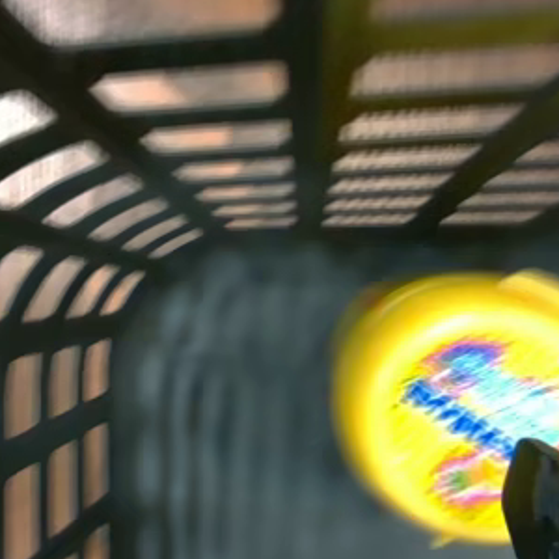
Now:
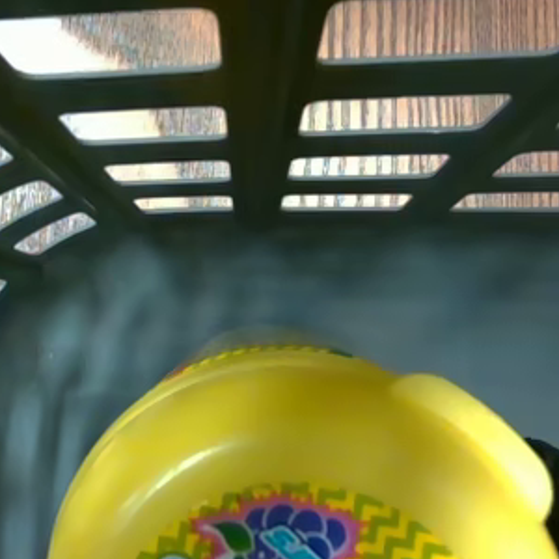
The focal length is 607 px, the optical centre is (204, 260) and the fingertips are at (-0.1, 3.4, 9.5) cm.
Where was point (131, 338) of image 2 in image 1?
[223, 313]
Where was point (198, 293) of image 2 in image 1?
[269, 281]
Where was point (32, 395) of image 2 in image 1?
[155, 354]
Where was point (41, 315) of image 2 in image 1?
[157, 301]
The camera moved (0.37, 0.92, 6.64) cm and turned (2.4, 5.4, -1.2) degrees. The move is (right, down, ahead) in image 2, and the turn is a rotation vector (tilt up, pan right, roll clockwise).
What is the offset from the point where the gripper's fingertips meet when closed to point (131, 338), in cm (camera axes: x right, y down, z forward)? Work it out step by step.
Match in image 1: (223, 313)
Lens distortion: small
Corrected for the turn = (223, 313) rotated by (-2.4, -5.4, 1.2) degrees = (164, 339)
Disparity in x = 164 − 131 = 33 px
Pixels from centre = 164 − 204 = -40 px
Depth = (focal length × move right − pixels from centre × move ahead) ÷ disparity = (607 × 0.37 − (-40) × 6.64) ÷ 33 = (224.59 − (-265.6)) ÷ 33 = 490.19 ÷ 33 = 14.9 cm
Right of the camera = (x − centre x) × depth ÷ focal length = (131 − 204) × 14.9 ÷ 607 = -1.8 cm
Down from the camera = (y − centre y) × depth ÷ focal length = (338 − 260) × 14.9 ÷ 607 = 1.9 cm
Offset = (right, down, depth) − fingertips = (-1.8, 1.9, 14.9) − (-0.1, 3.4, 9.5) = (-1.7, -1.5, 5.4) cm
Between the fingers? no
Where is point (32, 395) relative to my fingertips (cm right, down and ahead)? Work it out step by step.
Match in image 1: (155, 354)
Lens distortion: small
Corrected for the turn = (155, 354) rotated by (-2.4, -5.4, 1.2) degrees = (94, 380)
Disparity in x = 94 − 32 = 62 px
Pixels from centre = 94 − 204 = -110 px
Depth = (focal length × move right − pixels from centre × move ahead) ÷ disparity = (607 × 0.37 − (-110) × 6.64) ÷ 62 = (224.59 − (-730.4)) ÷ 62 = 954.99 ÷ 62 = 15.4 cm
Right of the camera = (x − centre x) × depth ÷ focal length = (32 − 204) × 15.4 ÷ 607 = -4.4 cm
Down from the camera = (y − centre y) × depth ÷ focal length = (395 − 260) × 15.4 ÷ 607 = 3.4 cm
Offset = (right, down, depth) − fingertips = (-4.4, 3.4, 15.4) − (-0.1, 3.4, 9.5) = (-4.3, 0.0, 5.9) cm
Between the fingers? no
